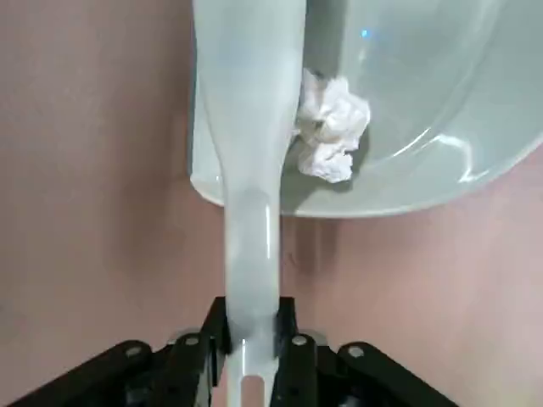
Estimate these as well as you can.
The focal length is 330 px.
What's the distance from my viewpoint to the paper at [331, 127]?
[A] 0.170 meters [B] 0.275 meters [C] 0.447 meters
A
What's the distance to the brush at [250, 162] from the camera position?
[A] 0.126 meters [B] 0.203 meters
A
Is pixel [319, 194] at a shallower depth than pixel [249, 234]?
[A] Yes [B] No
B
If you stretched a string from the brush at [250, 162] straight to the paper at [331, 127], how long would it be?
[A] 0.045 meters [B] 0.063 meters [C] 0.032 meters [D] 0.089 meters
B
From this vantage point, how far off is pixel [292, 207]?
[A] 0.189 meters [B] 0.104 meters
A
